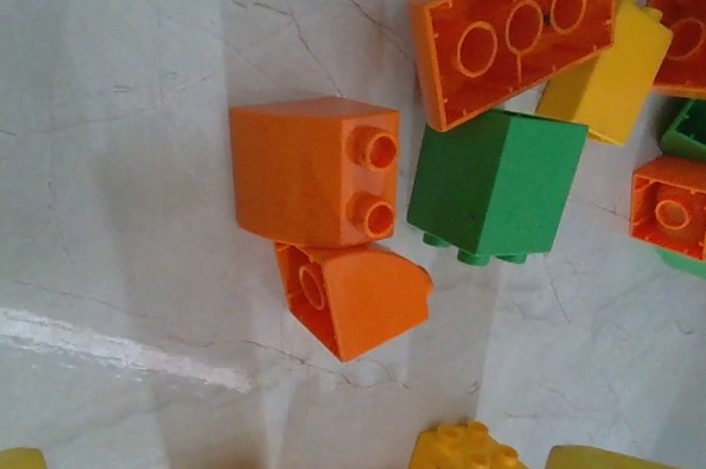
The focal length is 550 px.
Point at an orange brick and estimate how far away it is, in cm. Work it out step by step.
Pixel: (685, 201)
Endpoints: (676, 251), (693, 162)
Span in the image = sqrt((693 - 676)**2 + (251 - 162)**2) = 91 px
Physical span ~ 3.5 cm
Depth = focal length * physical span / span in the image = 550 * 3.5 / 91 = 21.2 cm
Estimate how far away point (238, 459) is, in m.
0.182
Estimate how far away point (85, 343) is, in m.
0.143
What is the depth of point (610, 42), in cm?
15.3
